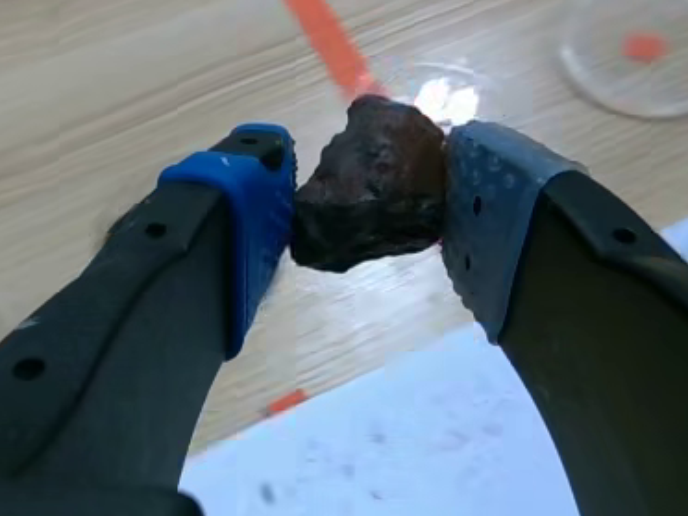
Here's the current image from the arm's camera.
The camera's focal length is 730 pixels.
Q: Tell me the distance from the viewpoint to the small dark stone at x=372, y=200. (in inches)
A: 5.3 in
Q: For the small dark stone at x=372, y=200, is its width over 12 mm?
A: yes
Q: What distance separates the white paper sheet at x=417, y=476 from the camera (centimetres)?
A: 28.3 cm
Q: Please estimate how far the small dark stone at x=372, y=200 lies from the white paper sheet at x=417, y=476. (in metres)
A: 0.192 m
